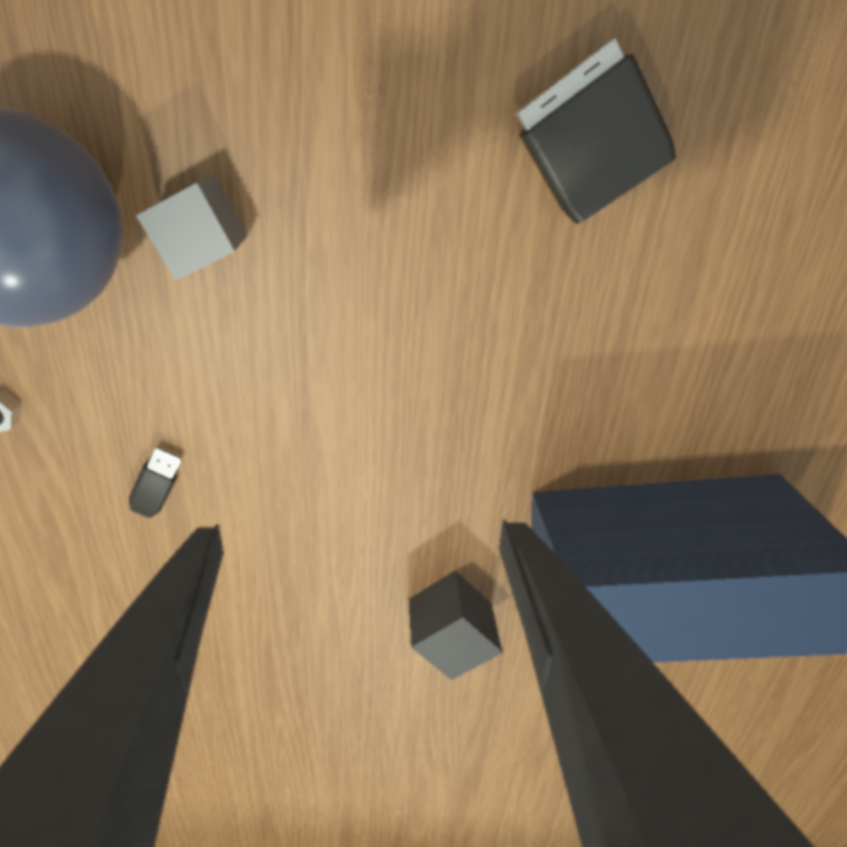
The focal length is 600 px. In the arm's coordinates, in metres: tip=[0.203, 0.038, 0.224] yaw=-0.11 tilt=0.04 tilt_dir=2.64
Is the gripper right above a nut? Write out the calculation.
Nut: at (2, 404)
Going straight down, the gripper lands at: (368, 316)
Error right in the picture ≈ -0.157 m
Error up in the picture ≈ -0.035 m
Picture right, in the arm's axes = (cos(yaw), sin(yaw)) = (cos(-0.11), sin(-0.11)) = (0.994, -0.110)
Picture up, in the arm's axes = (-sin(yaw), cos(yaw)) = (0.110, 0.994)
Move = error right × picture right + error up × picture up = -0.157 × (0.994, -0.110) + (-0.035) × (0.110, 0.994) = (-0.160, -0.018) m
Goal = tip + move = (0.203, 0.038) + (-0.160, -0.018) = (0.043, 0.020) m
Length of the move = √((-0.160)² + (-0.018)²) = 0.161 m
Lined up (within 0.02 m)? 0.161 ≥ 0.02, so no
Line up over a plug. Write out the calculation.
Plug: at (595, 133)
Going straight down, the gripper lands at: (368, 316)
Error right in the picture ≈ 0.073 m
Error up in the picture ≈ 0.064 m
Picture right, in the arm's axes = (cos(yaw), sin(yaw)) = (cos(-0.11), sin(-0.11)) = (0.994, -0.110)
Picture up, in the arm's axes = (-sin(yaw), cos(yaw)) = (0.110, 0.994)
Move = error right × picture right + error up × picture up = 0.073 × (0.994, -0.110) + 0.064 × (0.110, 0.994) = (0.080, 0.056) m
Goal = tip + move = (0.203, 0.038) + (0.080, 0.056) = (0.283, 0.094) m
Length of the move = √(0.080² + 0.056²) = 0.098 m
Lined up to begin with (within 0.02 m)? 0.098 ≥ 0.02, so no
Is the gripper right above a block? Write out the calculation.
Block: at (193, 228)
Going straight down, the gripper lands at: (368, 316)
Error right in the picture ≈ -0.058 m
Error up in the picture ≈ 0.040 m
Picture right, in the arm's axes = (cos(yaw), sin(yaw)) = (cos(-0.11), sin(-0.11)) = (0.994, -0.110)
Picture up, in the arm's axes = (-sin(yaw), cos(yaw)) = (0.110, 0.994)
Move = error right × picture right + error up × picture up = -0.058 × (0.994, -0.110) + 0.040 × (0.110, 0.994) = (-0.053, 0.046) m
Goal = tip + move = (0.203, 0.038) + (-0.053, 0.046) = (0.150, 0.084) m
Length of the move = √((-0.053)² + 0.046²) = 0.070 m
Lined up (within 0.02 m)? 0.070 ≥ 0.02, so no
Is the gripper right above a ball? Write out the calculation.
Ball: at (2, 216)
Going straight down, the gripper lands at: (368, 316)
Error right in the picture ≈ -0.099 m
Error up in the picture ≈ 0.051 m
Picture right, in the arm's axes = (cos(yaw), sin(yaw)) = (cos(-0.11), sin(-0.11)) = (0.994, -0.110)
Picture up, in the arm's axes = (-sin(yaw), cos(yaw)) = (0.110, 0.994)
Move = error right × picture right + error up × picture up = -0.099 × (0.994, -0.110) + 0.051 × (0.110, 0.994) = (-0.093, 0.062) m
Goal = tip + move = (0.203, 0.038) + (-0.093, 0.062) = (0.110, 0.100) m
Length of the move = √((-0.093)² + 0.062²) = 0.112 m
Lined up (within 0.02 m)? 0.112 ≥ 0.02, so no
